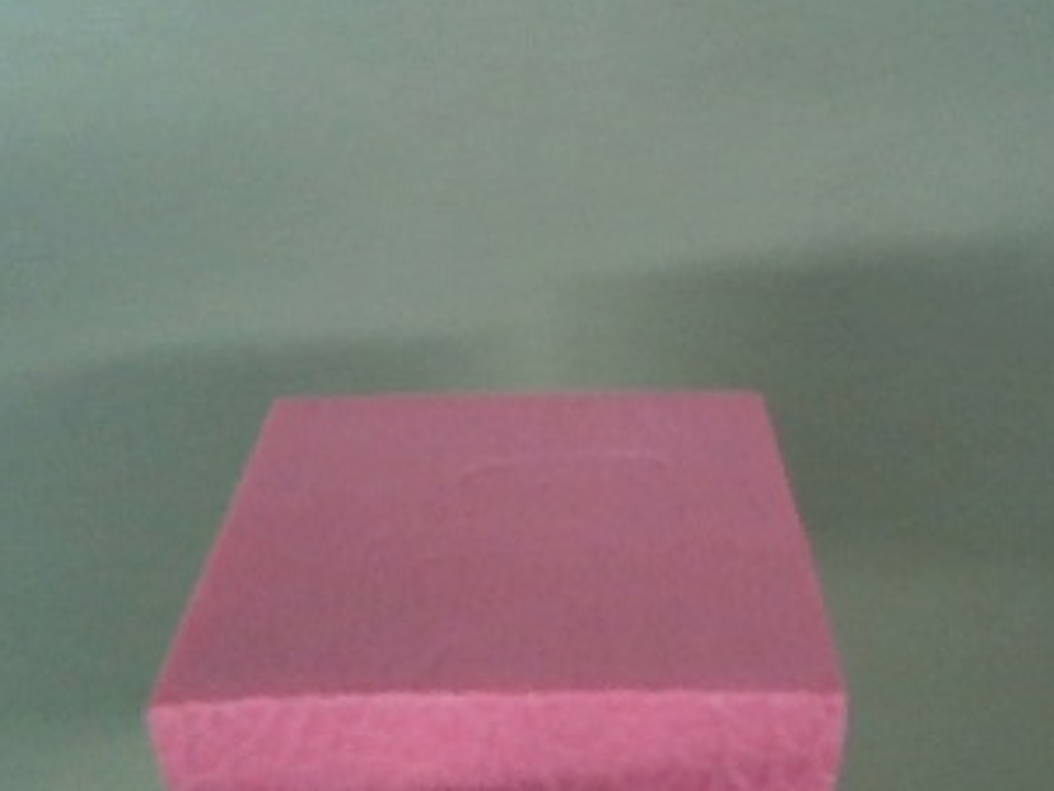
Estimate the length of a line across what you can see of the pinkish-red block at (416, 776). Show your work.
Real size ≈ 5.8 cm
Opposite edges: (166, 779), (835, 771)
Size in pixels = sqrt((835 - 166)^2 + (779 - 771)^2) = 669 px
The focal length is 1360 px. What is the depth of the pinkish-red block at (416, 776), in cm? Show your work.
Depth = focal length * real size / size in pixels = 1360 * 5.8 / 669 = 11.8 cm
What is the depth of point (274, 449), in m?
0.152
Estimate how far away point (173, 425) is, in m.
0.269
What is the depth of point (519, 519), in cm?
13.7
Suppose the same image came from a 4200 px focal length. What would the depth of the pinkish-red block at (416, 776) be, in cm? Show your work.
Depth = focal length * real size / size in pixels = 4200 * 5.8 / 669 = 36.4 cm
